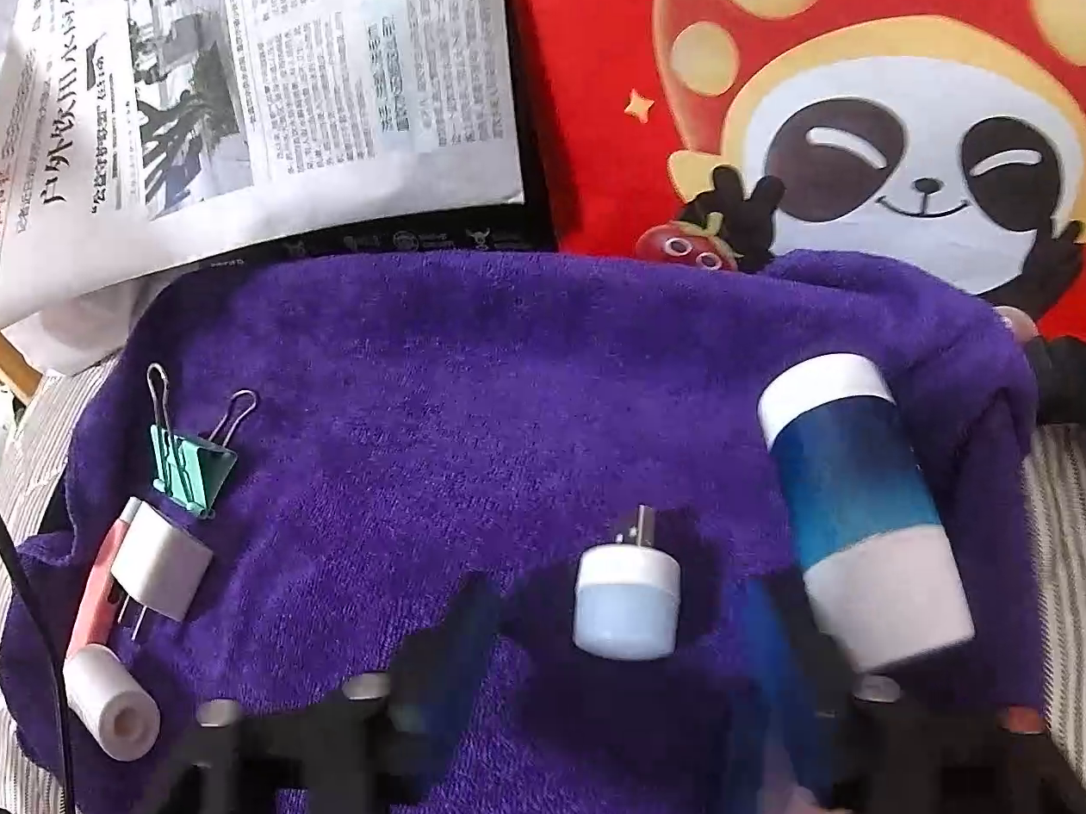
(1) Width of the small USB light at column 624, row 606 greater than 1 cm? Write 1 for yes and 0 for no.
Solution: 1
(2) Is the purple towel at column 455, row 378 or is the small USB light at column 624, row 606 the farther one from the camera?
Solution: The purple towel.
